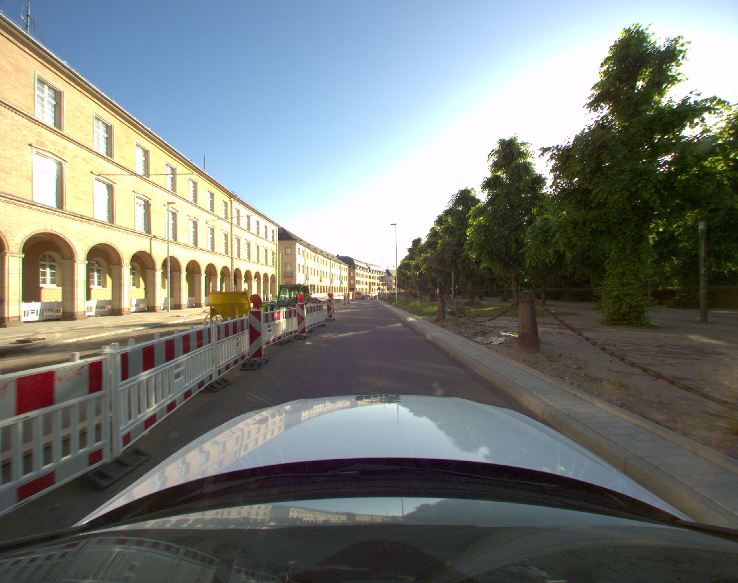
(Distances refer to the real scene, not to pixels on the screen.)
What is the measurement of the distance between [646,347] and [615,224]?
18.9ft

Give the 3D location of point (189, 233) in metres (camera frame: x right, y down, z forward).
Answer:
(-17.75, -5.40, 26.58)

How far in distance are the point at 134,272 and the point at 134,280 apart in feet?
2.31

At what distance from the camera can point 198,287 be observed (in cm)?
2783

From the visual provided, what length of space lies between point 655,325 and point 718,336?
2021 millimetres

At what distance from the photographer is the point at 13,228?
12764 millimetres

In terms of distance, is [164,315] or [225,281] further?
[225,281]

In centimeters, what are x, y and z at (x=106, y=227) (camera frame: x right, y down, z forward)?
(-1701, -391, 1755)

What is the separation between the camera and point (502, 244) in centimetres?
1570

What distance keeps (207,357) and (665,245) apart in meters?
28.9

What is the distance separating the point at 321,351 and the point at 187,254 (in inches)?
987

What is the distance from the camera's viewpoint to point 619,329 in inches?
342

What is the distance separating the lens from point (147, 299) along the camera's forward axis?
21.7 m

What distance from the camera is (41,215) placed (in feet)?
45.7

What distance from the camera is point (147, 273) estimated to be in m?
21.7

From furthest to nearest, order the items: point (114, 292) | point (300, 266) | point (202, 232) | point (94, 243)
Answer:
point (300, 266) > point (202, 232) > point (114, 292) > point (94, 243)

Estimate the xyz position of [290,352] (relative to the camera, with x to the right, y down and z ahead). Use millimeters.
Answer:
(-2161, 1605, 7164)

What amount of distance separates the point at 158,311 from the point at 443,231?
79.3ft

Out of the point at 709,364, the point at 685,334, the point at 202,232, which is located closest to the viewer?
the point at 709,364

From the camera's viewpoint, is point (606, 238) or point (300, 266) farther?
point (300, 266)

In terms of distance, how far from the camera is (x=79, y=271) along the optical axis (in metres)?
15.8

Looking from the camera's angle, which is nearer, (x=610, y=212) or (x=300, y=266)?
(x=610, y=212)

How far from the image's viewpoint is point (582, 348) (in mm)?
5854
